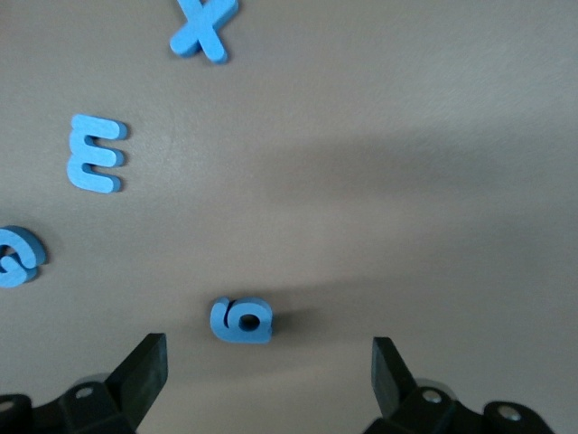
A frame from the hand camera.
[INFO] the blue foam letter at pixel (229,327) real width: 3.3 centimetres.
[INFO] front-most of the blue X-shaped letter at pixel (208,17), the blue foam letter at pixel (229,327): The blue X-shaped letter.
